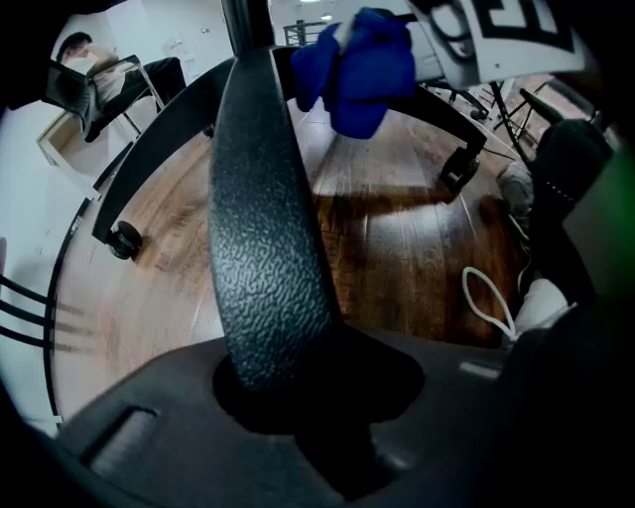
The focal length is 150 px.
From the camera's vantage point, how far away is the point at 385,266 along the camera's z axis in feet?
0.480

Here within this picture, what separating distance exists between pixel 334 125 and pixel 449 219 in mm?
190

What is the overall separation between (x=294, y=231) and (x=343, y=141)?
0.260 metres

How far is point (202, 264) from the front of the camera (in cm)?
15.9

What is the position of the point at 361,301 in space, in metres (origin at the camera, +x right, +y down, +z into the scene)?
(0.043, 0.048, 0.134)

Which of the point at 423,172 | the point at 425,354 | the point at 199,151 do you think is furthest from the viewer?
the point at 199,151

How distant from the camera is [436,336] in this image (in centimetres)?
11.2

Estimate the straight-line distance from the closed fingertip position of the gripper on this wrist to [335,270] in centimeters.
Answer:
5.0

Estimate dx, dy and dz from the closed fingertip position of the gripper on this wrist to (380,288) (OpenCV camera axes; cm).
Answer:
(5.5, -1.6, 2.8)

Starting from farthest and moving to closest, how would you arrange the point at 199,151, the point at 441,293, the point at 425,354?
the point at 199,151
the point at 441,293
the point at 425,354

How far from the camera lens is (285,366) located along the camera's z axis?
0.202 feet

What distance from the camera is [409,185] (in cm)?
19.0

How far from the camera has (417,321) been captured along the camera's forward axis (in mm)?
121

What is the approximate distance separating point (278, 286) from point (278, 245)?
2.0 cm

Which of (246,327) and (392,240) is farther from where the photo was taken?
(392,240)

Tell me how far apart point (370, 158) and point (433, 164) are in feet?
0.429

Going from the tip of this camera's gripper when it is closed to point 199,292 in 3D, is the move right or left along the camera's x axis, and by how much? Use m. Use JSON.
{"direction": "left", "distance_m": 0.143}

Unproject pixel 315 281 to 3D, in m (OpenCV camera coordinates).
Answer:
(-0.001, 0.016, 0.073)

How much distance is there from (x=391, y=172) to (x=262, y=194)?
213 mm

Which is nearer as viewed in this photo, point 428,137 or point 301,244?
point 301,244

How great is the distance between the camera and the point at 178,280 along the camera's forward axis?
0.150m

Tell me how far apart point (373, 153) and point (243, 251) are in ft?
0.869

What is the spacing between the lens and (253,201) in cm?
7.5

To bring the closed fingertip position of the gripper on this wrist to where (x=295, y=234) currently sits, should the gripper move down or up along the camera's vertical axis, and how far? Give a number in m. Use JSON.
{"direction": "up", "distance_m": 0.061}

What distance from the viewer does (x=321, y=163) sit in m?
0.212

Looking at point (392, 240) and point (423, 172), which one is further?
point (423, 172)

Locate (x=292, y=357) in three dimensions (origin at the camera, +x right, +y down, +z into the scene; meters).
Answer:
(-0.012, 0.053, 0.063)
